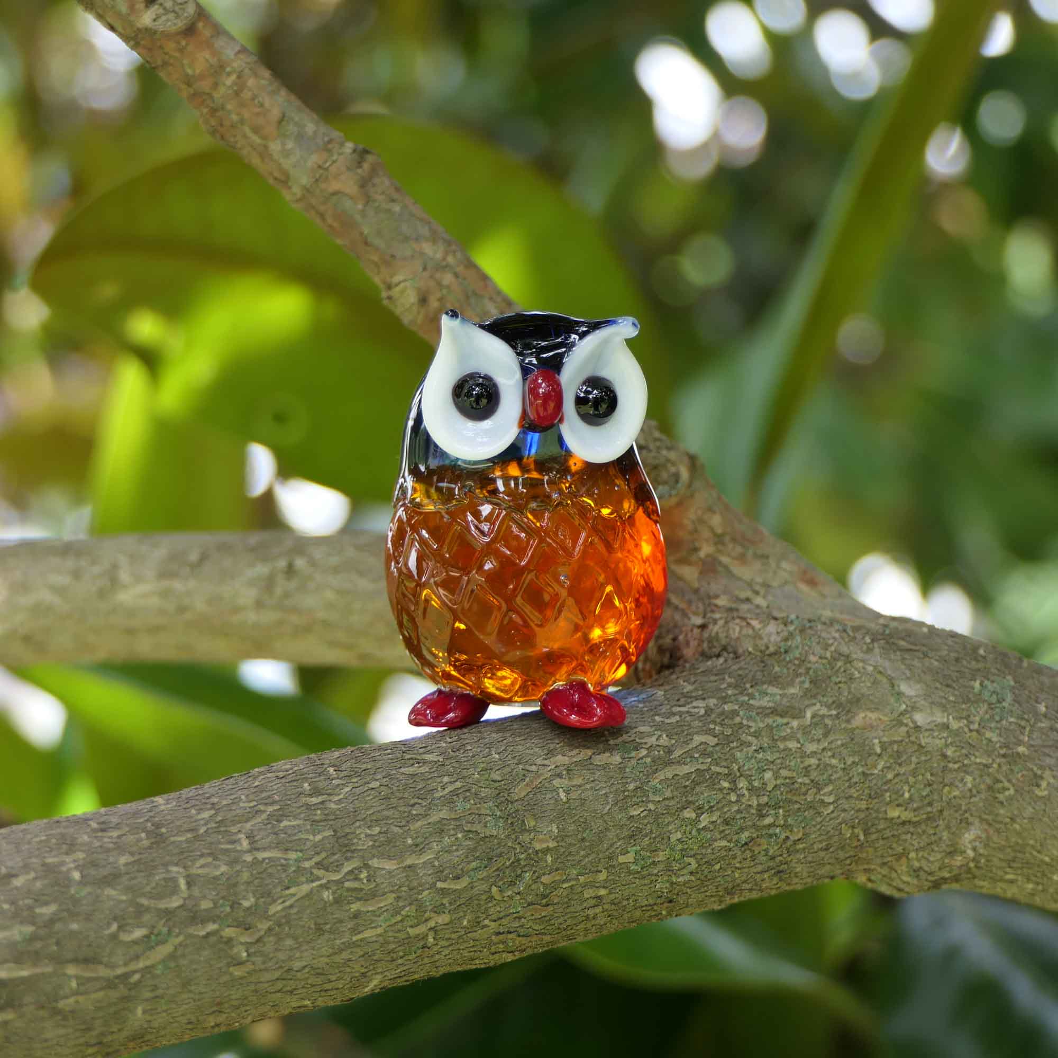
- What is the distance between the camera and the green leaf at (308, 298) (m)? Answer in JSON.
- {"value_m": 0.32}
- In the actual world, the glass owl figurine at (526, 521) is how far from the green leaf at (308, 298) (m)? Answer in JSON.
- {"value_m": 0.12}
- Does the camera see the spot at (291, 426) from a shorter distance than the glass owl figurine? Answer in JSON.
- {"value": false}
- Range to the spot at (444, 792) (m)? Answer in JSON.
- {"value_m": 0.20}
